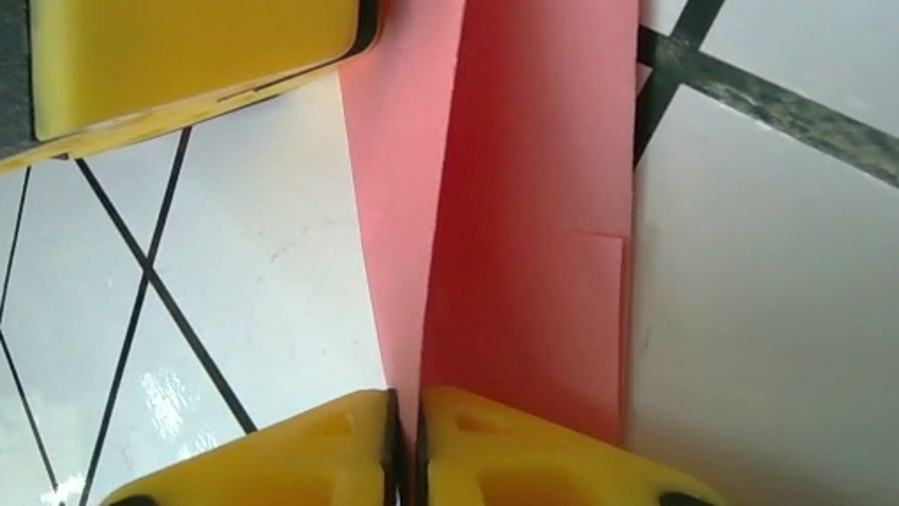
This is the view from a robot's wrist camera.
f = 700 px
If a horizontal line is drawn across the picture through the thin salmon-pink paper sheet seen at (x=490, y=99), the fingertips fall below it.
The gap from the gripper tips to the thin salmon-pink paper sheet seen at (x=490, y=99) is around 45 mm.
